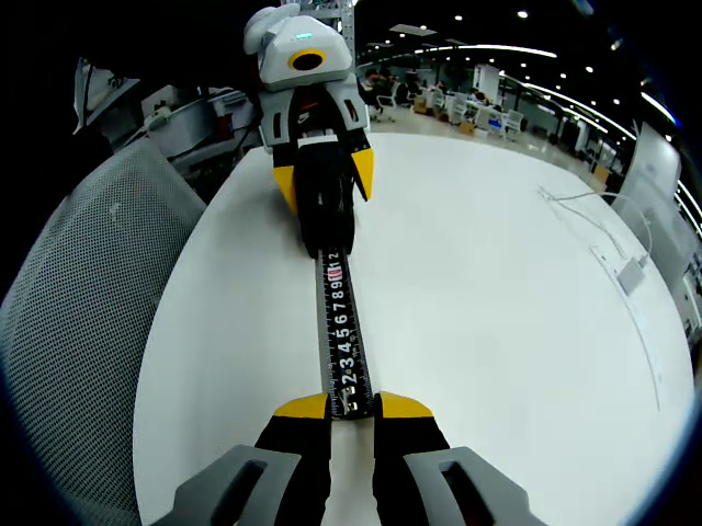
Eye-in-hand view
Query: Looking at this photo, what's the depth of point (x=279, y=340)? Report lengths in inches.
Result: Roughly 5.9 in.
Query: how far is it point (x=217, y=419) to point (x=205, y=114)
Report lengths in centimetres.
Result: I get 136.7 cm.
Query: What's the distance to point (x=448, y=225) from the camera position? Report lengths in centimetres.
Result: Estimated at 23.2 cm.
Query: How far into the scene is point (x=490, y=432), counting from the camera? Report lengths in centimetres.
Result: Around 10.4 cm.
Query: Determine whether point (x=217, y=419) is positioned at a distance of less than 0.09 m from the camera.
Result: no
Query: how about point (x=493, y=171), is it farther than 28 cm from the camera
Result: yes
